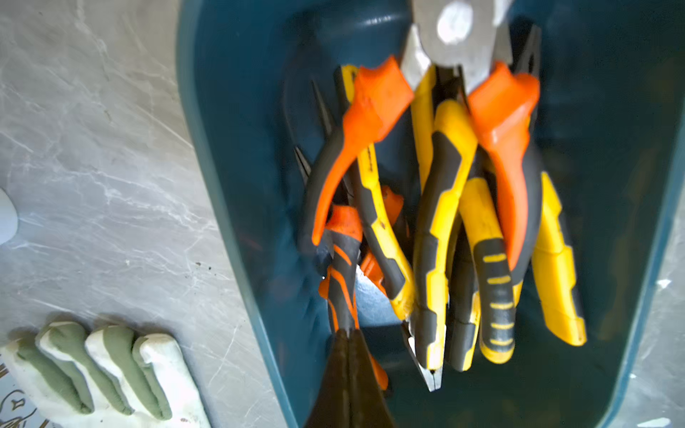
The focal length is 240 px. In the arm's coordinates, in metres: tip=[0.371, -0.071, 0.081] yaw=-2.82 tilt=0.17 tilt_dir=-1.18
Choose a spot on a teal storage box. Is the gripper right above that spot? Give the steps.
Teal storage box: at (622, 46)
Spot straight below the gripper: (345, 282)
Error right in the picture: about 0.103 m
Error up in the picture: about 0.104 m
Picture right, in the arm's axes = (cos(yaw), sin(yaw)) = (cos(-2.82), sin(-2.82)) = (-0.949, -0.316)
Picture up, in the arm's axes = (-sin(yaw), cos(yaw)) = (0.316, -0.949)
Move = error right * picture right + error up * picture up = 0.103 * (-0.949, -0.316) + 0.104 * (0.316, -0.949) = (-0.065, -0.131) m
New position = tip + move = (0.371, -0.071) + (-0.065, -0.131) = (0.306, -0.202) m
Length of the move = sqrt((-0.065)^2 + (-0.131)^2) = 0.146 m
Lined up (within 0.02 m)? 0.146 >= 0.02, so no
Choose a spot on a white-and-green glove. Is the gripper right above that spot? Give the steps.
White-and-green glove: at (101, 379)
Spot straight below the gripper: (345, 282)
Error right in the picture: about -0.199 m
Error up in the picture: about -0.106 m
Picture right, in the arm's axes = (cos(yaw), sin(yaw)) = (cos(-2.82), sin(-2.82)) = (-0.949, -0.316)
Picture up, in the arm's axes = (-sin(yaw), cos(yaw)) = (0.316, -0.949)
Move = error right * picture right + error up * picture up = -0.199 * (-0.949, -0.316) + (-0.106) * (0.316, -0.949) = (0.155, 0.163) m
New position = tip + move = (0.371, -0.071) + (0.155, 0.163) = (0.526, 0.092) m
Length of the move = sqrt(0.155^2 + 0.163^2) = 0.225 m
Lined up (within 0.02 m)? 0.225 >= 0.02, so no
